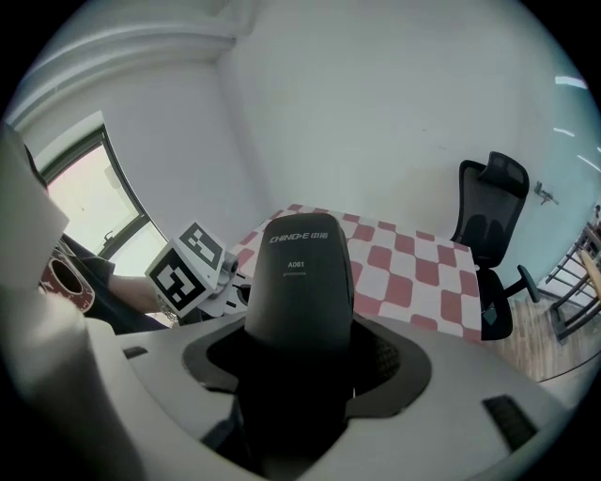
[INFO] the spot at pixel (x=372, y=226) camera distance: 48.1 cm
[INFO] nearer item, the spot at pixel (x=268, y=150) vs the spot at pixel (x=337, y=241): the spot at pixel (x=337, y=241)
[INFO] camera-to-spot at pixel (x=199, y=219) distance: 109.1 cm
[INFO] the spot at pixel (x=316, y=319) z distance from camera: 6.9 cm
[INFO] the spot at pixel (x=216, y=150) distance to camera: 105.1 cm
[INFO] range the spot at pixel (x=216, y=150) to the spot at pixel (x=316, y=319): 153.3 cm
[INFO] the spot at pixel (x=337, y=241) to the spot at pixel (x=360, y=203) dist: 107.9 cm
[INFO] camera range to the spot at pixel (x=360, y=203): 104.1 cm
